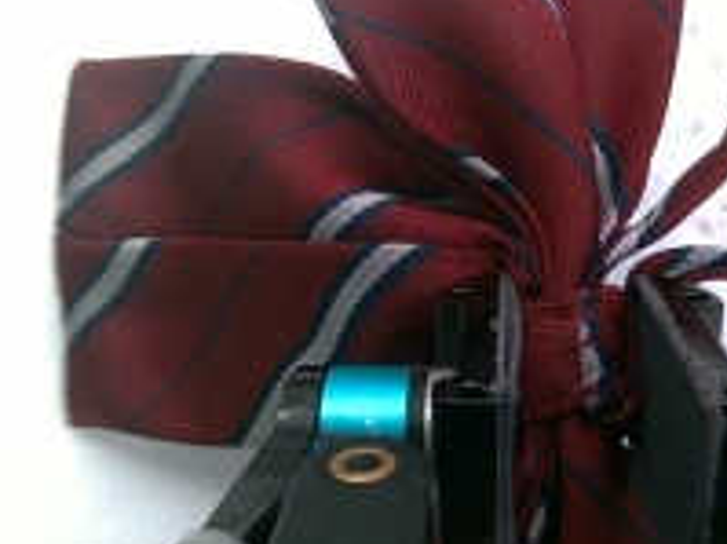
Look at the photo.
[request] Estimate, in the real 3D scene, the distance from pixel (633, 71) to pixel (45, 520).
[reply] 12 centimetres.
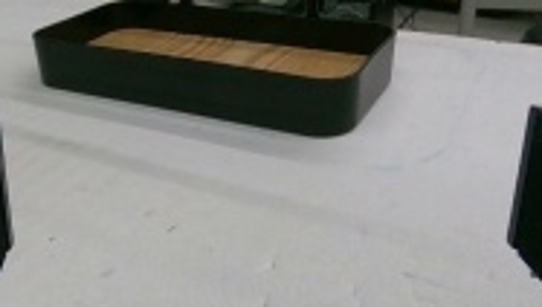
[request] Estimate, in the real 3D scene, the distance from pixel (349, 13) to pixel (239, 33).
[reply] 142 centimetres.
